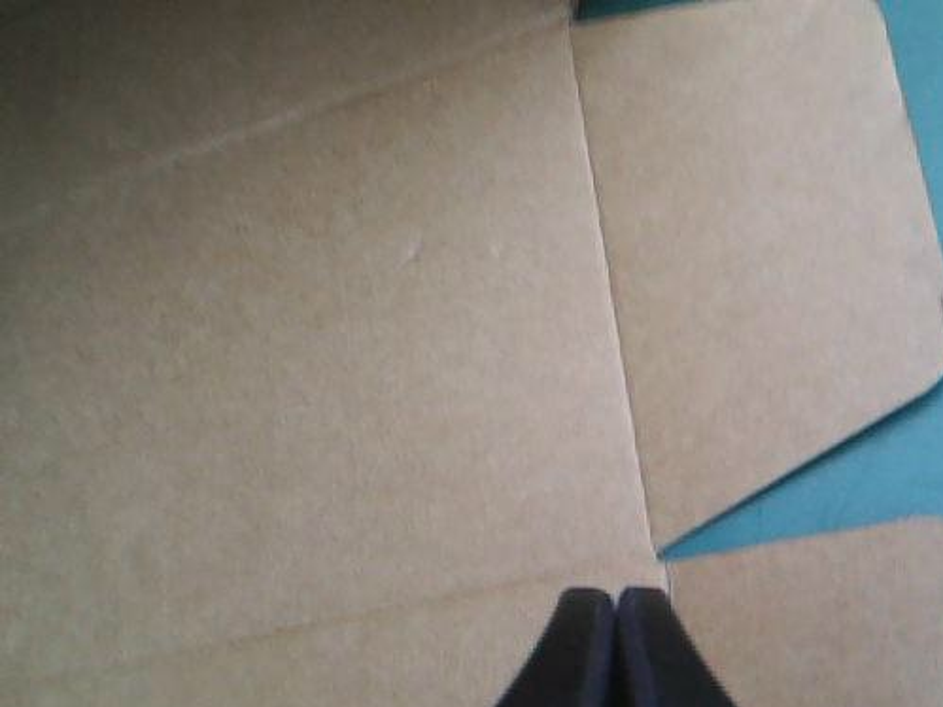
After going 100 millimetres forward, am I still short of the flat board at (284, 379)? yes
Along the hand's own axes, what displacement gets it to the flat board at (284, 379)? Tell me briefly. Shift 111 millimetres left, 30 millimetres down and 199 millimetres forward.
